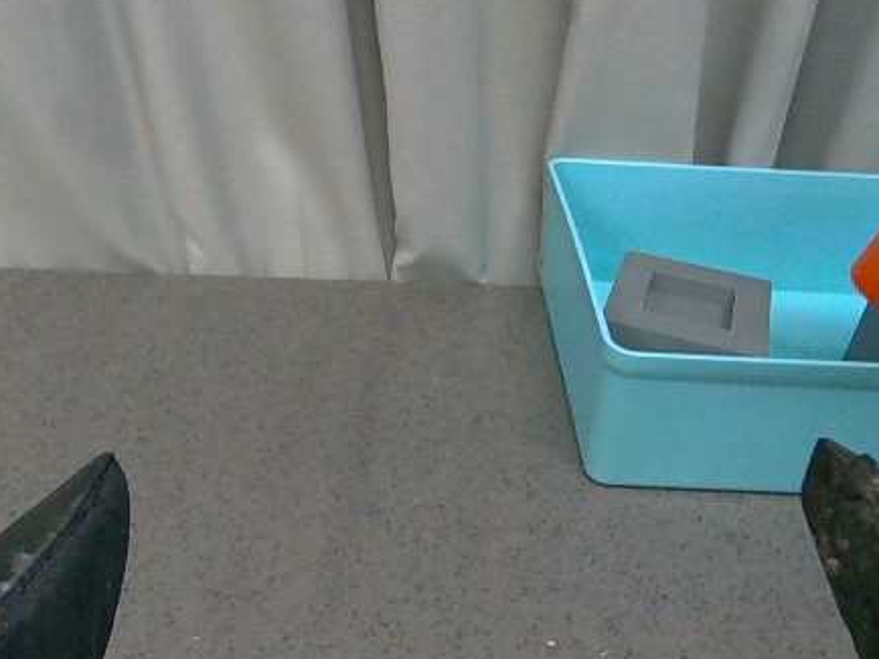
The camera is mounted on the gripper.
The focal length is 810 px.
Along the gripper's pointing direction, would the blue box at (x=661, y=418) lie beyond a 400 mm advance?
No

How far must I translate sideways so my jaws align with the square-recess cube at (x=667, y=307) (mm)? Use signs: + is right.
163

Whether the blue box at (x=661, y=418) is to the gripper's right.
Yes

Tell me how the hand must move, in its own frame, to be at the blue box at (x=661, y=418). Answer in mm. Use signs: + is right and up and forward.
[139, -190, 266]

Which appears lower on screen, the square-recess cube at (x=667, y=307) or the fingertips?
The fingertips

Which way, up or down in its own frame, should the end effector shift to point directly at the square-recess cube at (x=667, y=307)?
down

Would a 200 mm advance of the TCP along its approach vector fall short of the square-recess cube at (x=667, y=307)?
Yes

